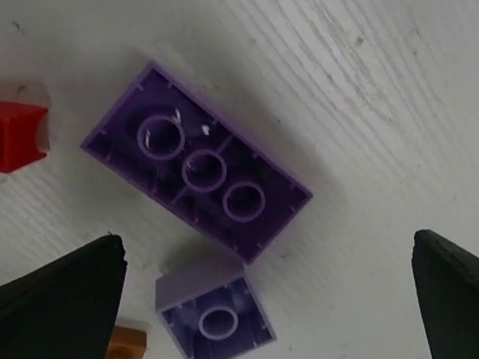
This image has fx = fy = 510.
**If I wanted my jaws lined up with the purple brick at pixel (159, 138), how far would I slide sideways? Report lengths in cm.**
For the purple brick at pixel (159, 138): 3.1 cm left.

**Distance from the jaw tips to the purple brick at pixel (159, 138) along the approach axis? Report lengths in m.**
Looks like 0.022 m.

